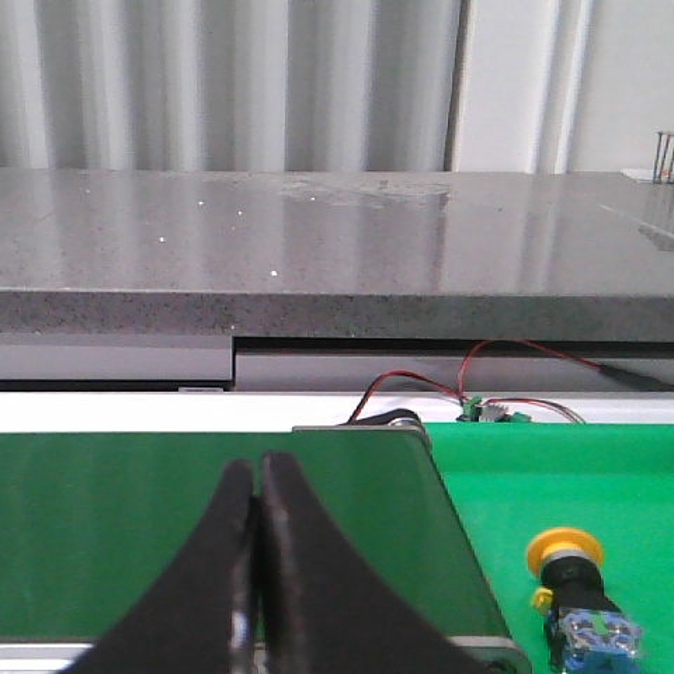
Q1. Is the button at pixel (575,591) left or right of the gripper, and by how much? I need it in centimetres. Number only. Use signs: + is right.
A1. 15

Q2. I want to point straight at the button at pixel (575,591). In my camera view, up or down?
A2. down

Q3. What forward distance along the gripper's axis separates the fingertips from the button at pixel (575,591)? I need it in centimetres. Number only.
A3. 18

